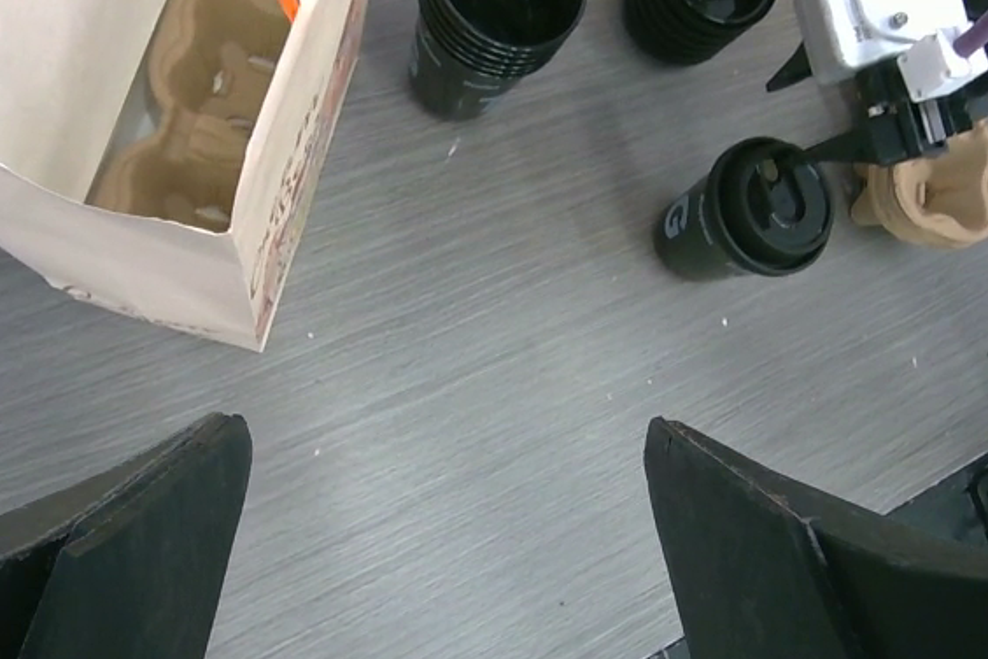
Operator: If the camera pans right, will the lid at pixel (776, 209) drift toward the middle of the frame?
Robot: Yes
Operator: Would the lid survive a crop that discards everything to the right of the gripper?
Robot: No
